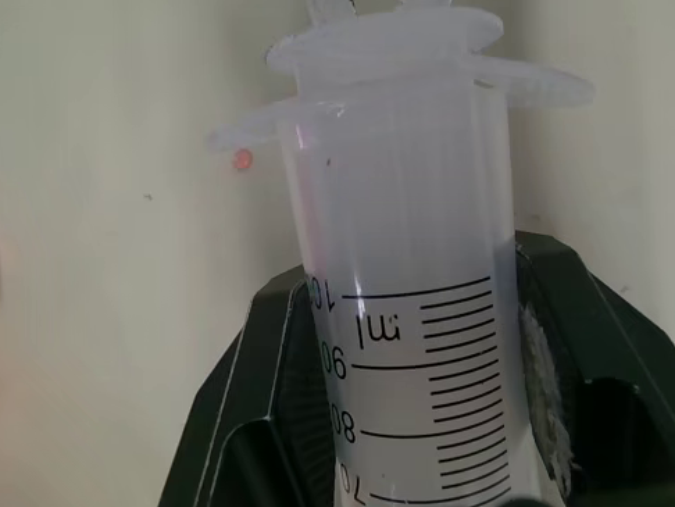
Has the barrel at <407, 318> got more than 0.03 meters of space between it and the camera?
Yes

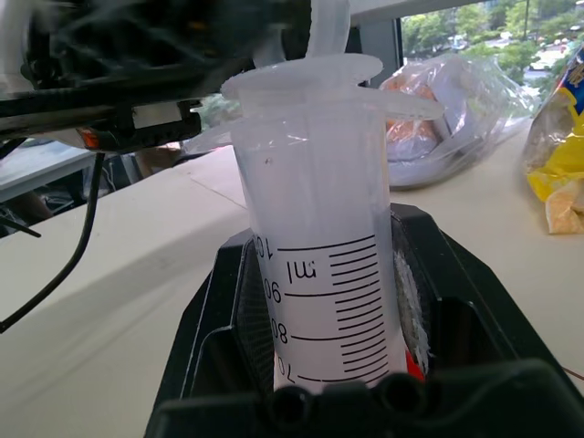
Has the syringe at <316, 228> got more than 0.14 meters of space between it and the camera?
No

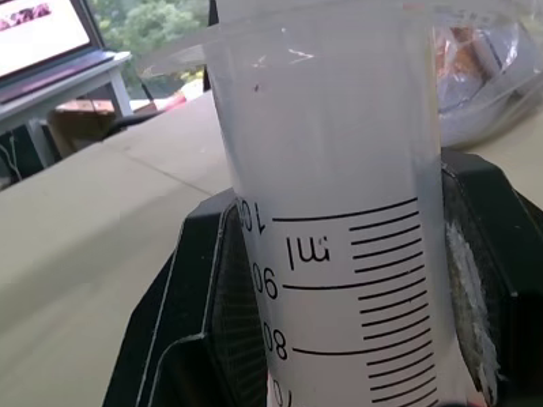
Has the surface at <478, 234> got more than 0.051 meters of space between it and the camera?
Yes

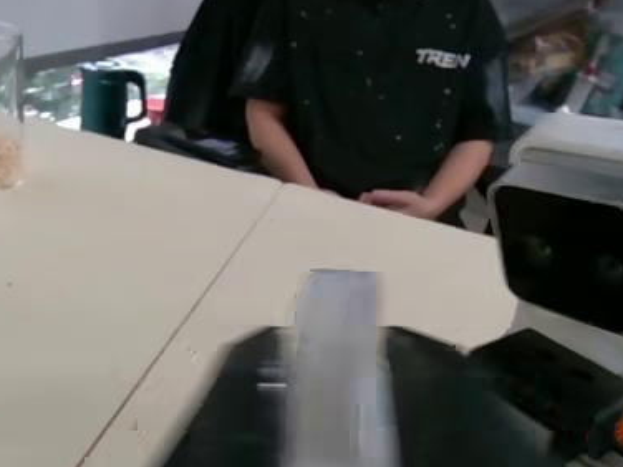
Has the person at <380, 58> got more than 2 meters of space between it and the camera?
No

